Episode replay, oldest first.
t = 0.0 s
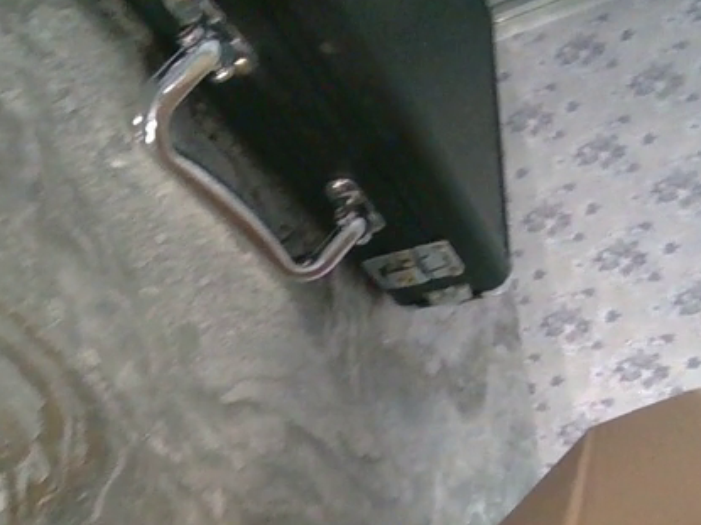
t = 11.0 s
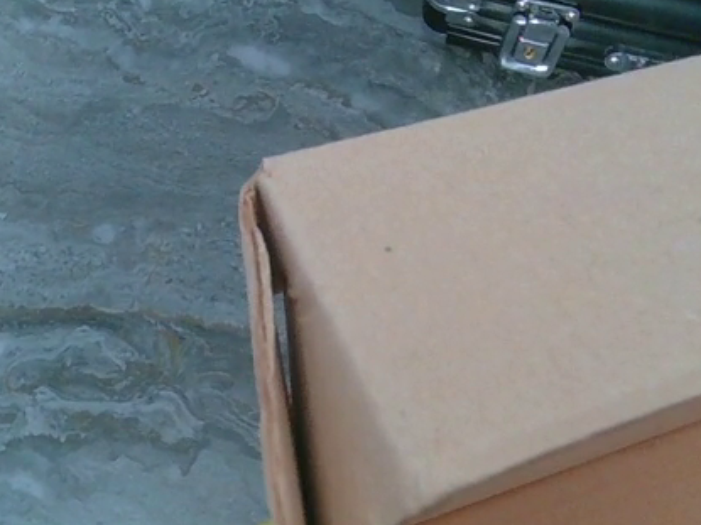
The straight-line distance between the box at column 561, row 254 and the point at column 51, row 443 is 26 cm.
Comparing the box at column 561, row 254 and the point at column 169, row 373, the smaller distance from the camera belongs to the box at column 561, row 254.
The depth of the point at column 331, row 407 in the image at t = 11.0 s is 7 cm.
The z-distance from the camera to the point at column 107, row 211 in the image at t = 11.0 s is 31 cm.
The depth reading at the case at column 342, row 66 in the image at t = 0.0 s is 22 cm.
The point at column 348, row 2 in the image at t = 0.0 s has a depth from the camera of 21 cm.
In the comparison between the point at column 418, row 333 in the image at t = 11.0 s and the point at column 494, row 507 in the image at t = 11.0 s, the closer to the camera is the point at column 418, row 333 in the image at t = 11.0 s.
